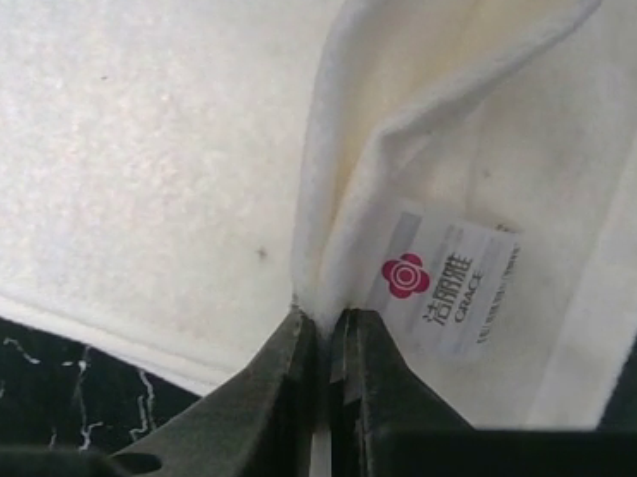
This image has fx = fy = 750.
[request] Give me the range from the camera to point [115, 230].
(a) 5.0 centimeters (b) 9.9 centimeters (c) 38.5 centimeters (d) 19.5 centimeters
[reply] (d)
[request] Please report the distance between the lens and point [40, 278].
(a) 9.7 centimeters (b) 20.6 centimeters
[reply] (b)
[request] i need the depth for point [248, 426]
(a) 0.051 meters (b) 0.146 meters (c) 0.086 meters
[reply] (c)
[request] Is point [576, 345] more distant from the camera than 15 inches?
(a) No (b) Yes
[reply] (a)
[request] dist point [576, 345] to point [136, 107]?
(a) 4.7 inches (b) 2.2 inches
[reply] (a)
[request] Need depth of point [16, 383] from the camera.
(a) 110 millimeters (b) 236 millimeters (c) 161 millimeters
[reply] (b)
